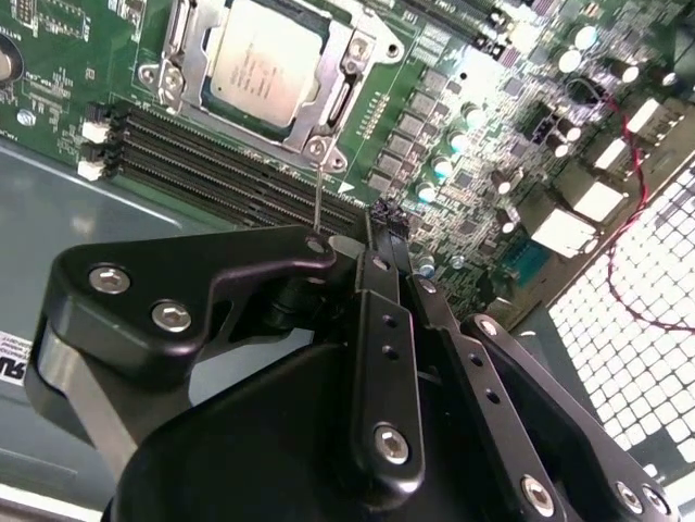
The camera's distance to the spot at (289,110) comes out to 190 millimetres.
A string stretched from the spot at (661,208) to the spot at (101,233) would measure 238 millimetres.
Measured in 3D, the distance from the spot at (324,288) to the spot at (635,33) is 167 millimetres.
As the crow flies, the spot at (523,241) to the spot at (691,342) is 96 millimetres.
